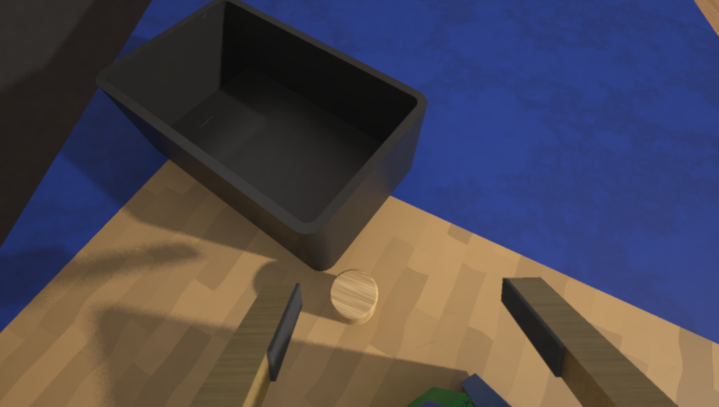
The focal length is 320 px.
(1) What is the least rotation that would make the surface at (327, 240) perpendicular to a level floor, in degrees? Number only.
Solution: 0
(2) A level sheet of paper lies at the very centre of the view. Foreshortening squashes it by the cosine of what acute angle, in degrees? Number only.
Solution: 27
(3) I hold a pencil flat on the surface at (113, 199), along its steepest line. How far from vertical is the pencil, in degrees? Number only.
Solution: 90
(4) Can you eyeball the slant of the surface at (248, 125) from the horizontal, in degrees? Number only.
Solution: 0
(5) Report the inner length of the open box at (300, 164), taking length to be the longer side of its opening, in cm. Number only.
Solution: 18.7
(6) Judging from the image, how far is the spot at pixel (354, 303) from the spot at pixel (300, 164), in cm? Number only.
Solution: 12.7
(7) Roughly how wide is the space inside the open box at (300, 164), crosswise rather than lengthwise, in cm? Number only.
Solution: 11.2
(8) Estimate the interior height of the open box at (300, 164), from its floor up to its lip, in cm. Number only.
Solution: 6.5
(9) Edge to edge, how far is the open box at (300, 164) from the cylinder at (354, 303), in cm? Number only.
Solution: 1.5
